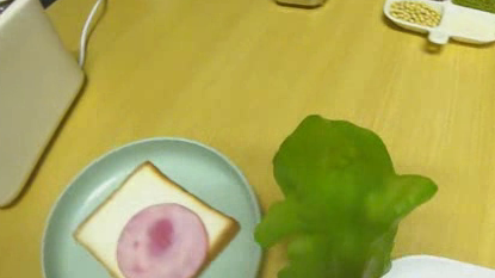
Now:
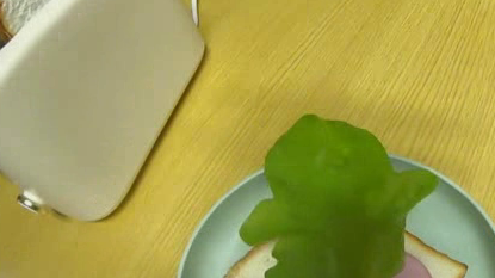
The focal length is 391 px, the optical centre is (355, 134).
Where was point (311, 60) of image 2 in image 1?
[156, 80]
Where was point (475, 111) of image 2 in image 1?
[269, 106]
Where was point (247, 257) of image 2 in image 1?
[85, 216]
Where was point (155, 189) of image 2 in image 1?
[45, 183]
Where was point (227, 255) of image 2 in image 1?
[79, 220]
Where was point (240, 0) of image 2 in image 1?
[116, 38]
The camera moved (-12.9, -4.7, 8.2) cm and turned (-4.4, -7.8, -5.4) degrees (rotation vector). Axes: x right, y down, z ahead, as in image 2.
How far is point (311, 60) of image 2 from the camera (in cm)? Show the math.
In image 1: (156, 80)
Lens distortion: too large to triangulate
Depth by eye ≈ 36.5 cm
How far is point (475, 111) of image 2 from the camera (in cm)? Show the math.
In image 1: (269, 106)
Lens distortion: small
Corrected for the turn = (269, 106) rotated by (4.4, 7.8, 5.4) degrees = (327, 71)
Shift in x = 327 − 475 = -148 px
Pixels from centre = 327 − 355 = -28 px
Depth = (focal length × move right − pixels from centre × move ahead) ÷ shift = (391 × (-12.9) − (-28) × 8.2) ÷ (-148) = (-5043.9 − (-229.6)) ÷ (-148) = -4814.3 ÷ (-148) = 32.5 cm
